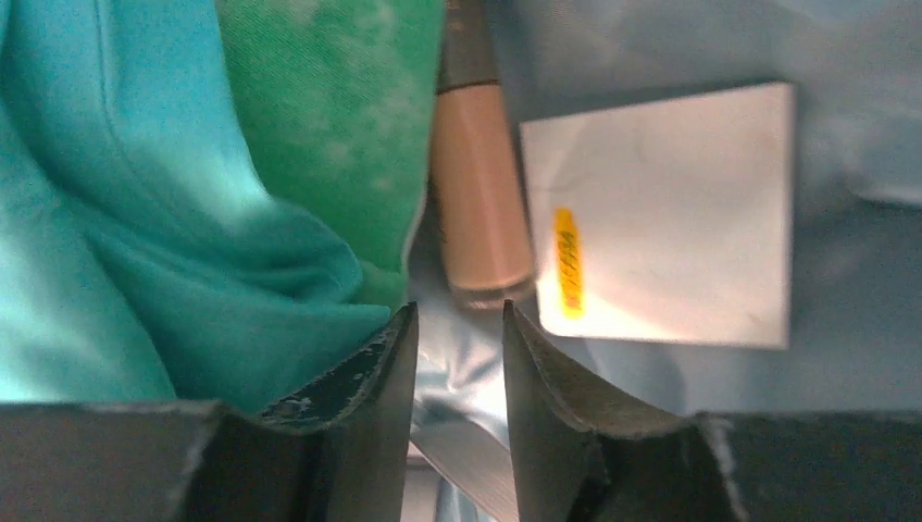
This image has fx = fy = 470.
**Question:** Is the white card at 663,218 positioned on the right or on the left of the beige tube at 478,207, as seen in the image?
**Answer:** Right.

**Question:** moving the gripper 1 cm forward: do the fingertips end up past the white card at 663,218? Yes or no?
**Answer:** No.

